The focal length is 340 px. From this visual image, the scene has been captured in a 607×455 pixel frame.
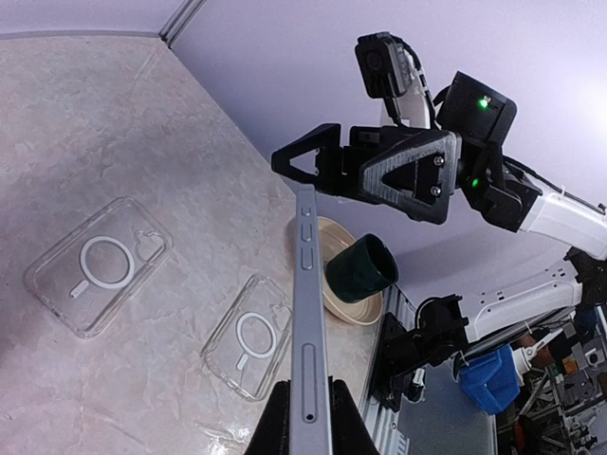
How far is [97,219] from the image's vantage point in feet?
0.947

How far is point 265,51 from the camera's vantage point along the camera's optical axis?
1.965 ft

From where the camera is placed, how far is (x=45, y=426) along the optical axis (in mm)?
157

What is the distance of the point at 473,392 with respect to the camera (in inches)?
26.52

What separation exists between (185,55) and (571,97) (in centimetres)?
79.8

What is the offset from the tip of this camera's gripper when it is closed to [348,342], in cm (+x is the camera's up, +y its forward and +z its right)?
(-12.2, 38.9, 6.5)

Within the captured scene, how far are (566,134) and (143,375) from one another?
28.77 inches

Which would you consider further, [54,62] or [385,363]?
[385,363]

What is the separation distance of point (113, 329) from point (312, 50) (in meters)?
0.561

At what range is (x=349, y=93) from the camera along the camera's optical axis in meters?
0.584

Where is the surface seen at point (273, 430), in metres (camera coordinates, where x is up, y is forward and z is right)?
(-0.046, 0.067, -0.007)

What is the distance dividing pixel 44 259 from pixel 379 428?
0.460 meters

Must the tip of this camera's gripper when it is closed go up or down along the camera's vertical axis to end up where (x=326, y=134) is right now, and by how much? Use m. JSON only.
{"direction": "up", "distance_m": 0.124}

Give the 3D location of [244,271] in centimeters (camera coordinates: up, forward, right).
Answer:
(-5.4, 40.9, -7.5)

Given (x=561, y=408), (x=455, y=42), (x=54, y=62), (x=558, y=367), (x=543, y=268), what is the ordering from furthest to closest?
(x=558, y=367) > (x=561, y=408) > (x=543, y=268) > (x=455, y=42) > (x=54, y=62)

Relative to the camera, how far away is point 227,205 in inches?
17.86

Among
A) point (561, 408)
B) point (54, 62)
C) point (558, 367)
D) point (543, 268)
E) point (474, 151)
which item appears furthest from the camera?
point (558, 367)

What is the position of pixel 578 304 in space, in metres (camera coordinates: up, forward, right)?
(-0.114, 0.373, 0.406)

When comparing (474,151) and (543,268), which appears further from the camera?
(543,268)

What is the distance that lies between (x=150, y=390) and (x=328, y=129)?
26.0 cm

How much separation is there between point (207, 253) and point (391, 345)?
333 millimetres

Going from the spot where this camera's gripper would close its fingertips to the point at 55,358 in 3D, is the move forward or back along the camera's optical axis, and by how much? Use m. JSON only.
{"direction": "forward", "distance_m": 0.098}

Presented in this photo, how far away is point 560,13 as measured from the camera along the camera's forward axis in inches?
15.23

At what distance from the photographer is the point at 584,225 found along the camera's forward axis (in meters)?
0.294

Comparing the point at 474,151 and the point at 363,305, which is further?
the point at 363,305

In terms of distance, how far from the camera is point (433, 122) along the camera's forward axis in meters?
0.259

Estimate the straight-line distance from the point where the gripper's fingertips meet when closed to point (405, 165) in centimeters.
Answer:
17.9
